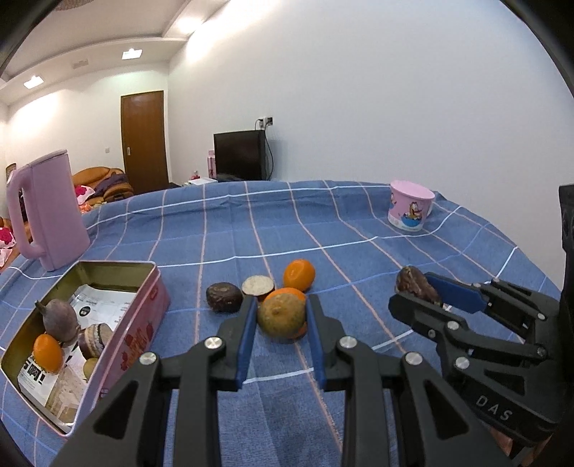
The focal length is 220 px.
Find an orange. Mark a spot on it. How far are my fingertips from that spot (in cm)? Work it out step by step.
Where the fingertips would meet: at (280, 302), depth: about 13.1 cm
Orange: at (297, 276), depth: about 23.1 cm
Ahead = object depth - fingertip depth = 23.1 - 13.1 = 10.0 cm
Right of the fingertips: about 1.8 cm
Down from the fingertips: about -0.2 cm
Straight-line distance = sqrt(ahead^2 + right^2 + down^2) = sqrt(10.0^2 + 1.8^2 + (-0.2)^2) = 10.2 cm
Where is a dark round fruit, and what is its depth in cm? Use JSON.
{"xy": [224, 297], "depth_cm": 20.1}
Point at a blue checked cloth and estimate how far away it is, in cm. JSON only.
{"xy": [204, 235], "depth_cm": 36.2}
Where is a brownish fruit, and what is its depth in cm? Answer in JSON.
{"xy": [282, 313], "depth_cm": 10.8}
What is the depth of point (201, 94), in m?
2.17
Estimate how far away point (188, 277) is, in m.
0.26
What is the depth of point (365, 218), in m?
0.44
